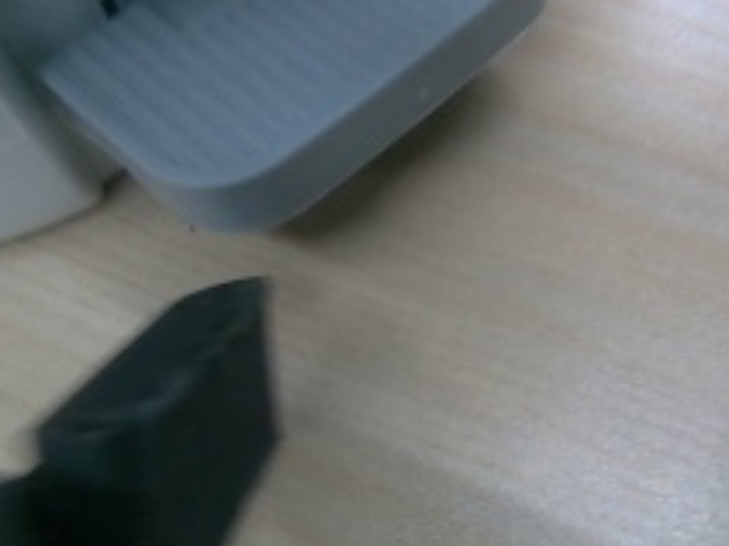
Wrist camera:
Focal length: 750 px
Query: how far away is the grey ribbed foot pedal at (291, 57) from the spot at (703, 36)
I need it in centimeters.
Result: They're about 8.3 centimeters apart.
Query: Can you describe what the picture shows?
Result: A blurry close-up shows a grey ribbed plastic part with a rounded corner above a light wood-grain surface, with a black gripper finger at the lower left.
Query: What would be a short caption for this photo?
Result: Gripper near a grey ribbed tray
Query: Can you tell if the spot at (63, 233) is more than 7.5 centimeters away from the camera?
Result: Yes
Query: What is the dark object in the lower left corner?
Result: A black gripper finger
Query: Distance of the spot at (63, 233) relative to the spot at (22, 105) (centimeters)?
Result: roughly 2.9 centimeters
